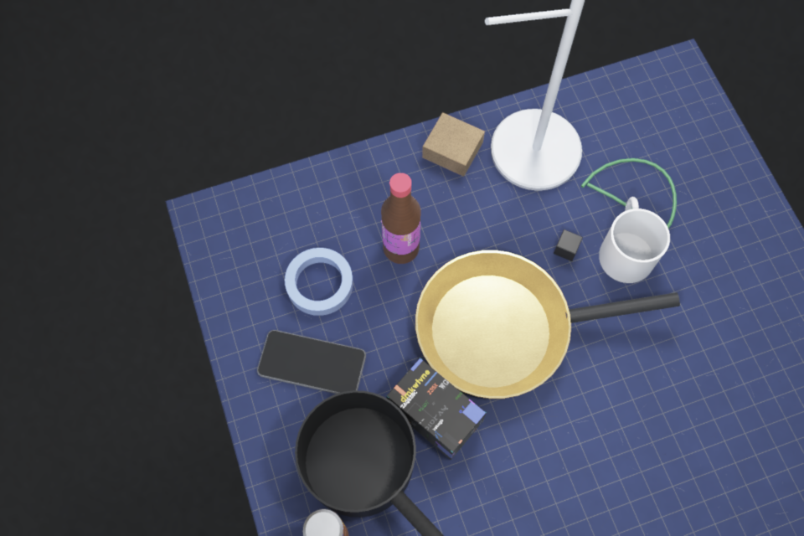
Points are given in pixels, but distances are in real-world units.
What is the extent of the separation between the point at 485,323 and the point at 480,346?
0.039 meters

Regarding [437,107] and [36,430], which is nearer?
[36,430]

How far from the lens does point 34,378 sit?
2301mm

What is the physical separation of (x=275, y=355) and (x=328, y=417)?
0.427 feet

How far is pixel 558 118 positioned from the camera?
4.931 feet

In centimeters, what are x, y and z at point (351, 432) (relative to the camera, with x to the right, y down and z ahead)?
(-7.7, 25.0, 131.1)

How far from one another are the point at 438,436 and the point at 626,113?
2.229 feet

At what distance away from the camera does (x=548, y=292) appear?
4.490 ft

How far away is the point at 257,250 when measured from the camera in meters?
1.427

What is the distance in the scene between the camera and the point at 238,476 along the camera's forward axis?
86.76 inches

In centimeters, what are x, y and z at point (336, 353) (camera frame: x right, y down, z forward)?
(-10.3, 13.3, 135.3)

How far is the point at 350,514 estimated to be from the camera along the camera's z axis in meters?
1.225

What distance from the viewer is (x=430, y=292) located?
1.364 m

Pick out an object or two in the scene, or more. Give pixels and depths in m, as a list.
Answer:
- mug (635, 242): 1.426 m
- box (453, 144): 1.455 m

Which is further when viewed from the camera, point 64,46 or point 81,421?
point 64,46

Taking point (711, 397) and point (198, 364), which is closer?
point (711, 397)

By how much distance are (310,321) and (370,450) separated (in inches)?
9.05

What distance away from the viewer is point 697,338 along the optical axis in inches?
53.86
